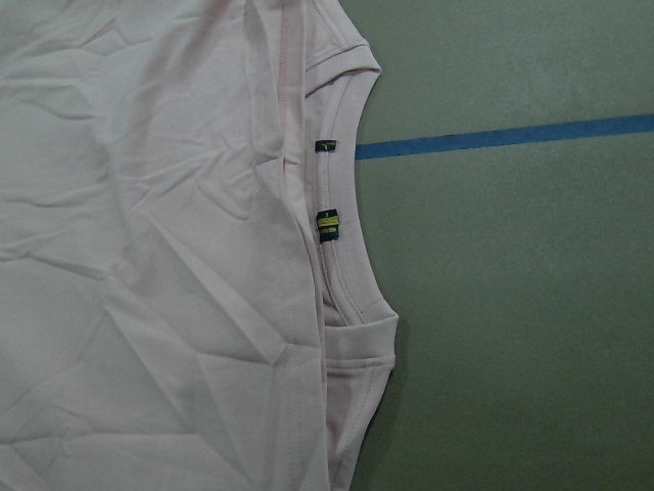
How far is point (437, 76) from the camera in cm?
28.0

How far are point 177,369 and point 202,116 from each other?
163mm

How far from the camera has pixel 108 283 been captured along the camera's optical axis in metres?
0.28

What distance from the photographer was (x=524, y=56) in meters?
0.27

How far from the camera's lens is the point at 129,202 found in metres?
0.30

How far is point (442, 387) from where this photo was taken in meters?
0.22

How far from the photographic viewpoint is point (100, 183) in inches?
12.35

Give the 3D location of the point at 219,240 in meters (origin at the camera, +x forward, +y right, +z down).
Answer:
(0.276, -0.064, -0.002)

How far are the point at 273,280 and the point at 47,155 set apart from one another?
0.667 ft

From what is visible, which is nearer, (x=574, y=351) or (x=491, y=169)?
(x=574, y=351)

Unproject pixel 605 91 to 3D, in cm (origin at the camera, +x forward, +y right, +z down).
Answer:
(25.1, 14.8, -8.1)

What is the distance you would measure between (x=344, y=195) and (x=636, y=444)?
177 millimetres

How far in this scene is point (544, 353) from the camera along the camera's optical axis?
0.21 metres

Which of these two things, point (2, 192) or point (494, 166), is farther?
point (2, 192)

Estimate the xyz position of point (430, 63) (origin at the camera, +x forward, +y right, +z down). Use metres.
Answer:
(0.284, 0.062, -0.108)

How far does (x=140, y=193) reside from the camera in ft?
0.99

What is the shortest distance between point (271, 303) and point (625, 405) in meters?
0.17

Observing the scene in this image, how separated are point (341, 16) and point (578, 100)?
158 mm

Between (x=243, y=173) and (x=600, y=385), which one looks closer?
(x=600, y=385)

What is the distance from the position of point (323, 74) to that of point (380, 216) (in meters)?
0.11

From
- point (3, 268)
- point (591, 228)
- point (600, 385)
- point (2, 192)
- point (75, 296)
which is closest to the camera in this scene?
point (600, 385)

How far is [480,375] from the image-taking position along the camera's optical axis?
0.717 ft

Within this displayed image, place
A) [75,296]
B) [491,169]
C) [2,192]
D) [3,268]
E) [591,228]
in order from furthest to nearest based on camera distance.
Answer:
[2,192], [3,268], [75,296], [491,169], [591,228]
